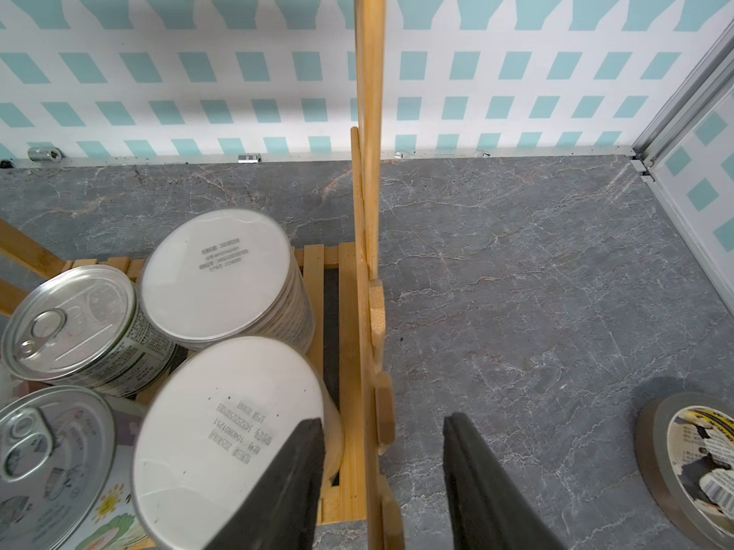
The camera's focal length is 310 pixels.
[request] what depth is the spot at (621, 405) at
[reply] about 25.9 cm
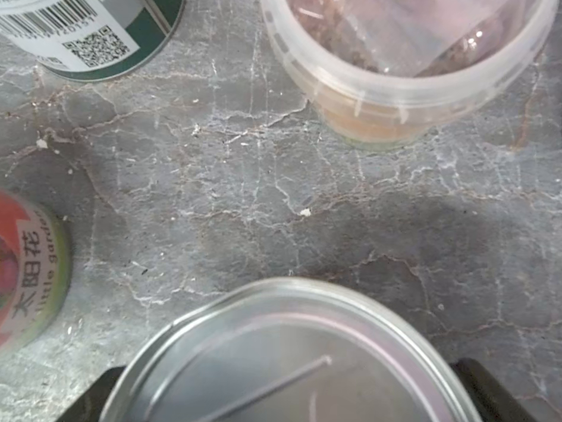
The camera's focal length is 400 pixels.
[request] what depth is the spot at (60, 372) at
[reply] about 14.9 cm
